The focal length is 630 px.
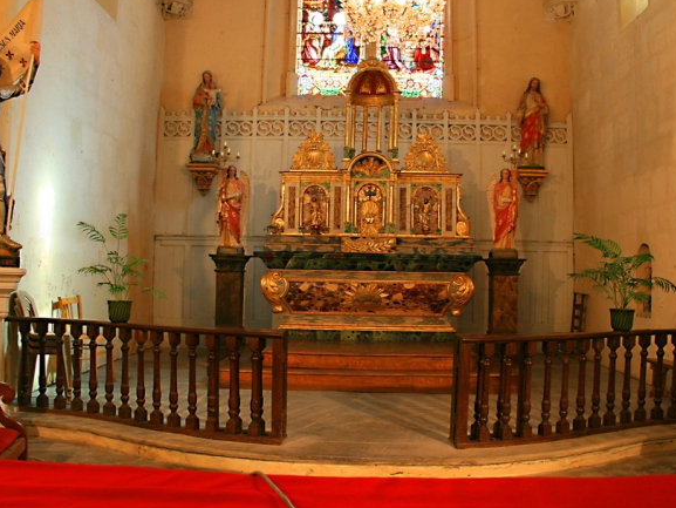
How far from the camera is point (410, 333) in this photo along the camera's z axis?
27.4 feet

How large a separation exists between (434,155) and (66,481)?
27.4 ft

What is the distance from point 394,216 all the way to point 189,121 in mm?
4338

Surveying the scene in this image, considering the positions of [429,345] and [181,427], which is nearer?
[181,427]

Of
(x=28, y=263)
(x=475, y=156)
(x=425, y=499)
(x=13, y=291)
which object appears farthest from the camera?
(x=475, y=156)

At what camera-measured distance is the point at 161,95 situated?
1136cm

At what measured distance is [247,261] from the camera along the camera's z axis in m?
10.1

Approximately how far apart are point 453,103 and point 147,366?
6858 millimetres

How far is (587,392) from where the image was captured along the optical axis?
700 cm

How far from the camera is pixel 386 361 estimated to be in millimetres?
7172

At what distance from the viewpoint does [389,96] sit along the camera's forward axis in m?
9.81

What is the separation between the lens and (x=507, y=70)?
36.6 feet

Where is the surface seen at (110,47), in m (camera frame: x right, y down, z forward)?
(-3.27, -2.97, 9.23)

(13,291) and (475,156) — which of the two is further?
(475,156)

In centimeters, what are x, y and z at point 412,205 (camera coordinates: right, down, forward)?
(112, -72, 935)

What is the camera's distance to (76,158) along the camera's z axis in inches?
324

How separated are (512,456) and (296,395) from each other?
2.70 metres

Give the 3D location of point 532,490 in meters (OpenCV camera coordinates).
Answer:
(0.51, 0.63, 1.64)

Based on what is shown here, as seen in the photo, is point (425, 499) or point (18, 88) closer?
point (425, 499)

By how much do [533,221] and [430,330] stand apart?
368 cm

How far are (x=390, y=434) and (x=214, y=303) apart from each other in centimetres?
599

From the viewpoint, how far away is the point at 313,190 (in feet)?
30.8

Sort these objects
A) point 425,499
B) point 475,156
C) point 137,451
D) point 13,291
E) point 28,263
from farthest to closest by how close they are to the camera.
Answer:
point 475,156
point 28,263
point 13,291
point 137,451
point 425,499
